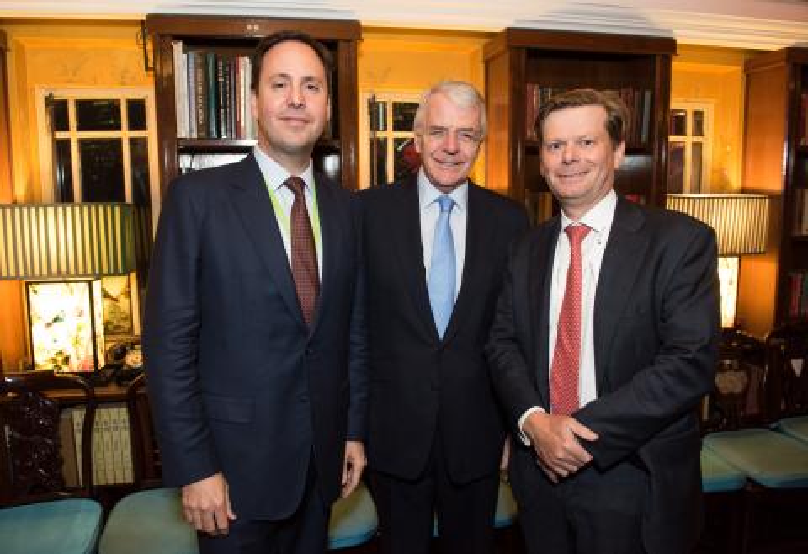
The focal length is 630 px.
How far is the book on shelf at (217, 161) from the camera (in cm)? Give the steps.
Edge pixels: (179, 162), (246, 156)
Actual span ≈ 31.2 cm
Apparent span = √((246 - 179)² + (162 - 156)²) = 67 px
Depth = focal length × actual span / apparent span = 630 × 31.2 / 67 = 293.4 cm
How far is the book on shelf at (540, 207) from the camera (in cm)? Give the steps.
Edge pixels: (540, 191), (540, 223)
Actual span ≈ 15.3 cm
Apparent span = 223 - 191 = 32 px
Depth = focal length × actual span / apparent span = 630 × 15.3 / 32 = 301.2 cm
